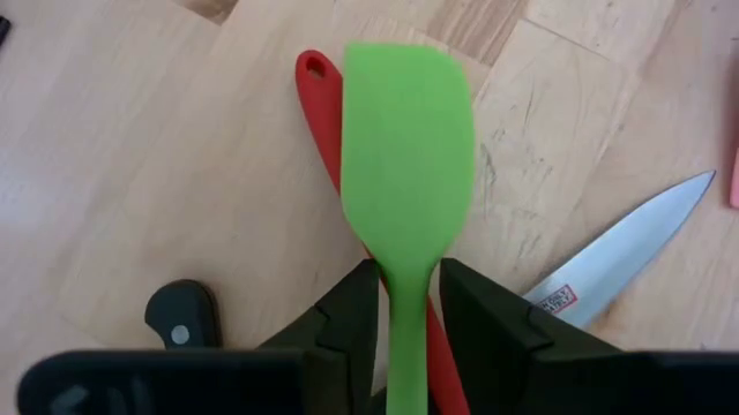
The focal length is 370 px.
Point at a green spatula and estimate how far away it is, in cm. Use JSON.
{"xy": [404, 163], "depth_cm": 10.4}
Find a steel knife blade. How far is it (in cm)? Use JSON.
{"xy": [624, 247], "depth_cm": 12.2}
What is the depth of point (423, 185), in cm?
10.4
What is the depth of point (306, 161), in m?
0.13
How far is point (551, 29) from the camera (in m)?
0.13
